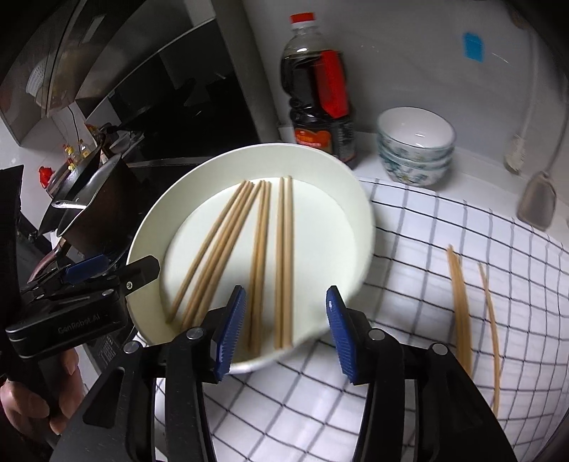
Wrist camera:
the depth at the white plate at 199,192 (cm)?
Its depth is about 32.1 centimeters.
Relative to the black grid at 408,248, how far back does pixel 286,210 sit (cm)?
4.4 centimeters farther.
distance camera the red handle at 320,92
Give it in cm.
24.5 centimeters from the camera.
